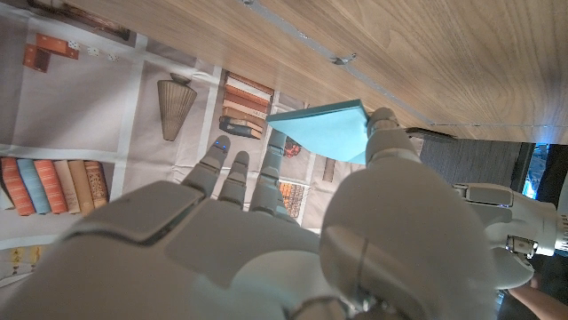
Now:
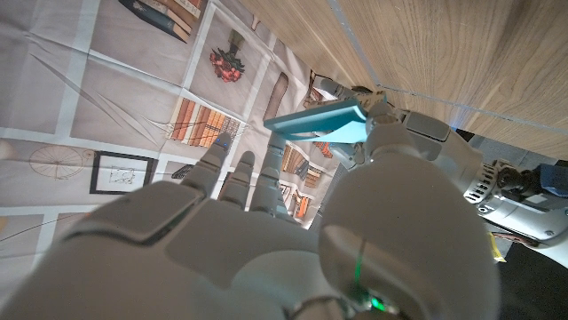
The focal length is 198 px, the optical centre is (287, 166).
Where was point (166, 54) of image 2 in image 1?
[247, 151]
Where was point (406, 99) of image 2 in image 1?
[468, 129]
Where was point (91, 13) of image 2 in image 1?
[205, 142]
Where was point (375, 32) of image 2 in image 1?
[419, 93]
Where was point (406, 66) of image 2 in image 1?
[460, 108]
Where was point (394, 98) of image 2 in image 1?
[454, 131]
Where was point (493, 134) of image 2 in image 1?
out of view
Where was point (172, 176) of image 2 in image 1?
hidden
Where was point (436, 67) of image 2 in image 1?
[494, 104]
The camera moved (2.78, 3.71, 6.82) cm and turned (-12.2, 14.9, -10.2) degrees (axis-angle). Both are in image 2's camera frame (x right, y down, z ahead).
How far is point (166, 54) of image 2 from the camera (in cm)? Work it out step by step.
In image 1: (247, 151)
Lens distortion: small, but non-square pixels can throw off triangulation
Depth ~ 41.5 cm
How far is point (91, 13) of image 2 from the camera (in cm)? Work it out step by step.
In image 1: (205, 142)
Lens distortion: small, but non-square pixels can throw off triangulation
Depth ~ 32.7 cm
